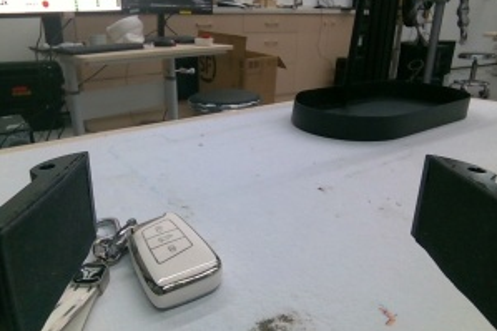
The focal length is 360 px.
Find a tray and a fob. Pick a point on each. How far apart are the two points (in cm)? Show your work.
Tray: at (356, 105), depth ≈ 58.2 cm
Fob: at (177, 263), depth ≈ 18.7 cm
Offset in the image plane ≈ 27.8 cm
Depth offset = 58.2 − 18.7 = 39.5 cm
Distance = √(offset in the image plane² + depth offset²) = √(27.8² + 39.5²) = 48.3 cm
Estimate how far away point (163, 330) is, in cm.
16.9
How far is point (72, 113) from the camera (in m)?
1.805
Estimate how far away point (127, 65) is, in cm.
222.4
